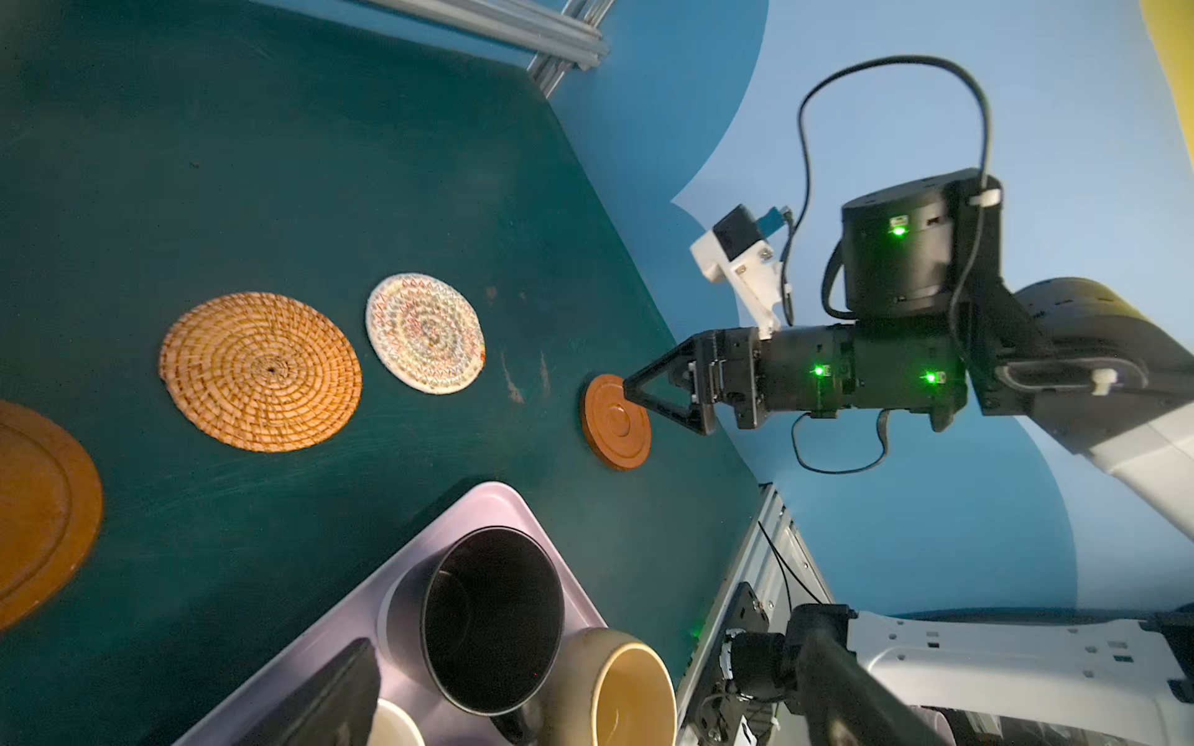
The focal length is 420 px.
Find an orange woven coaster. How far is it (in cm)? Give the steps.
Location: (259, 368)
Opposite edges: (260, 293), (260, 451)
Span in pixels = 451 − 293 = 158 px
Physical span ≈ 10.3 cm
Depth = focal length × physical span / span in pixels = 420 × 10.3 / 158 = 27.4 cm
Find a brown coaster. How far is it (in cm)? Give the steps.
Location: (615, 423)
Opposite edges: (586, 388), (643, 461)
Span in pixels = √((643 − 586)² + (461 − 388)²) = 93 px
Physical span ≈ 10.5 cm
Depth = focal length × physical span / span in pixels = 420 × 10.5 / 93 = 47.4 cm
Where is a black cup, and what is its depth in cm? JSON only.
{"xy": [474, 617], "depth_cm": 30.3}
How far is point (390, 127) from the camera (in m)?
0.41
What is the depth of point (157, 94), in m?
0.28
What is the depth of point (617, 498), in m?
0.46
